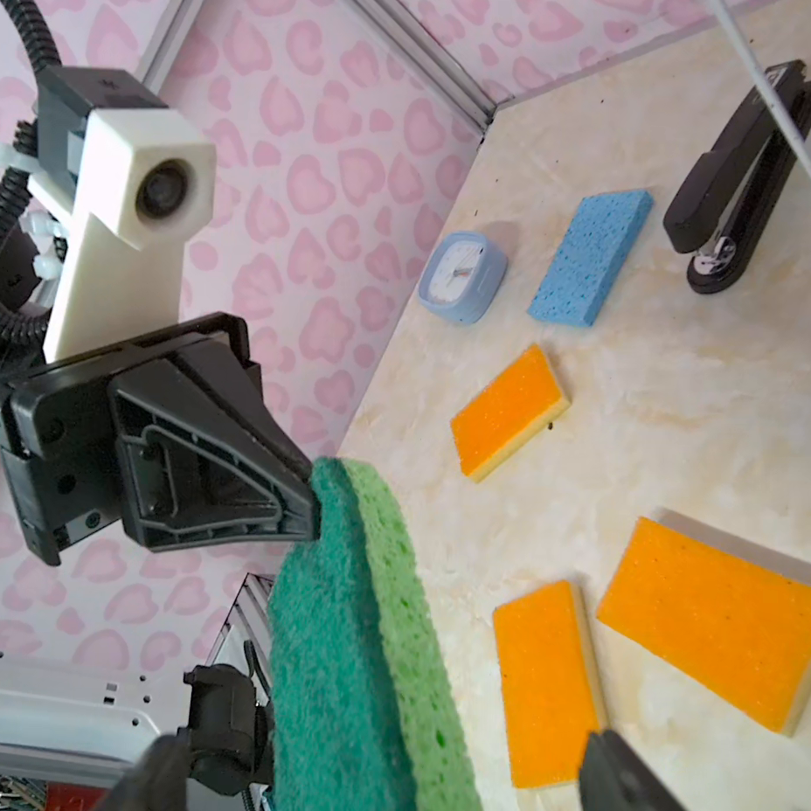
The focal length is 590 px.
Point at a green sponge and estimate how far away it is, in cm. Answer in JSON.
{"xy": [447, 793], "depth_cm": 11.5}
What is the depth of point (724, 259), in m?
0.419
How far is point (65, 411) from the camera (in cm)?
18.5
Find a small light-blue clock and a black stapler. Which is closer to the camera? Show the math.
Small light-blue clock: pixel (464, 273), depth ≈ 64.5 cm
Black stapler: pixel (720, 207), depth ≈ 39.9 cm
Depths: 39.9 < 64.5
Closer: black stapler
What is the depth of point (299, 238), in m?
0.812
